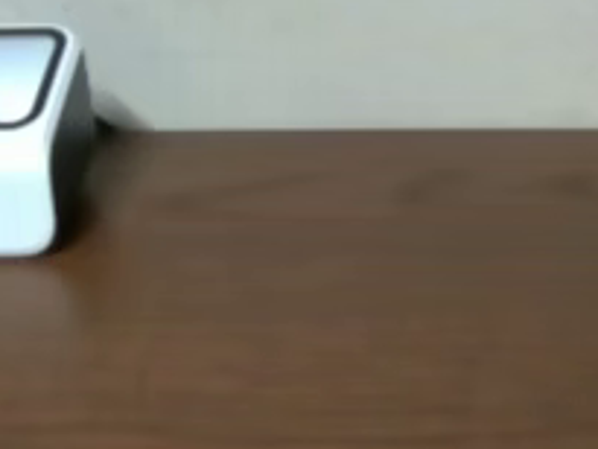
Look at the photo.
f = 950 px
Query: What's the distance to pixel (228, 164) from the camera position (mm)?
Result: 573mm
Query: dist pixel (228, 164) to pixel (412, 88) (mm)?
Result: 125mm
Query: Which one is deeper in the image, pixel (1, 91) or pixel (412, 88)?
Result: pixel (412, 88)
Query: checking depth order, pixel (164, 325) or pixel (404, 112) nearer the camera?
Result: pixel (164, 325)
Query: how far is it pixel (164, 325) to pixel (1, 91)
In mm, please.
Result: 162mm
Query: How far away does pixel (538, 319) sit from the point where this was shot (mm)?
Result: 416mm
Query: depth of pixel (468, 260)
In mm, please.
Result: 463mm
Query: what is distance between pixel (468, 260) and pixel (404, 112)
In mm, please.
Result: 167mm
